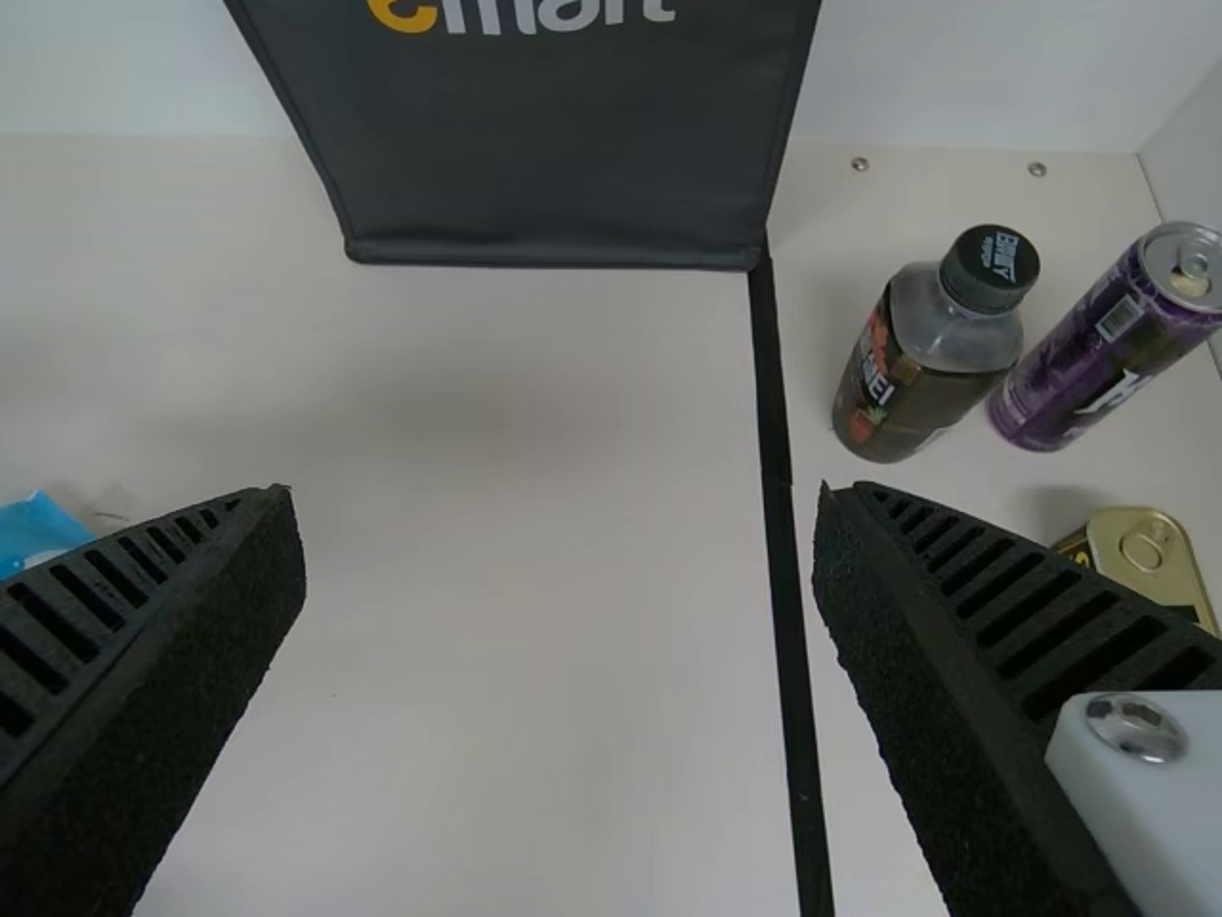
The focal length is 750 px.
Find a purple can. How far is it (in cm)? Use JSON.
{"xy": [1108, 354], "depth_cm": 39.6}
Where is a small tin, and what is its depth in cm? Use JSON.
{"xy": [1148, 554], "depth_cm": 41.1}
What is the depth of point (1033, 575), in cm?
8.4
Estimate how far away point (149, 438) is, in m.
0.482
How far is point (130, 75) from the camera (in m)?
0.548
